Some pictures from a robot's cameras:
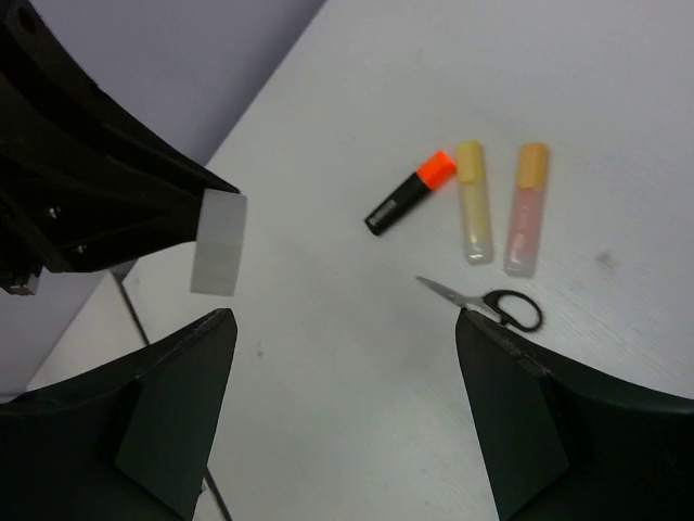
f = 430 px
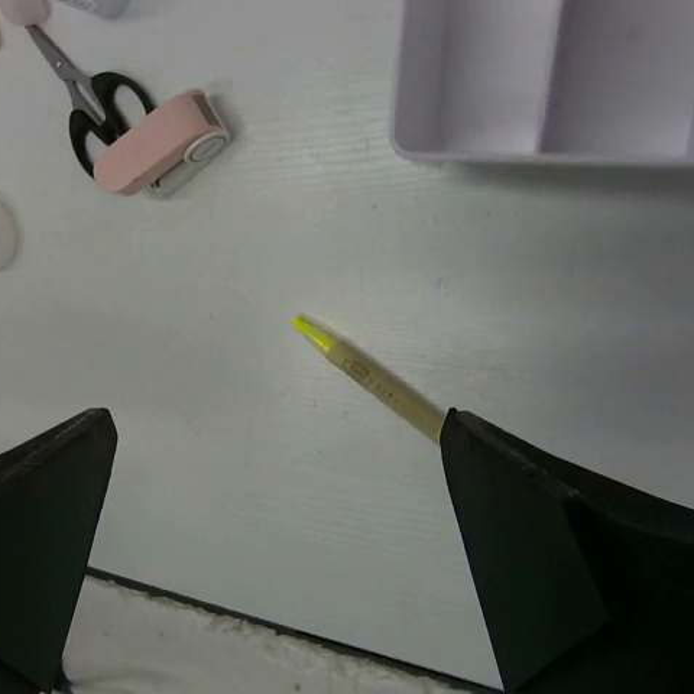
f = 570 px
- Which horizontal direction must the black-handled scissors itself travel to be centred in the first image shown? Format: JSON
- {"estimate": "left"}
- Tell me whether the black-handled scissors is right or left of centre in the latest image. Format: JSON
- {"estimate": "left"}
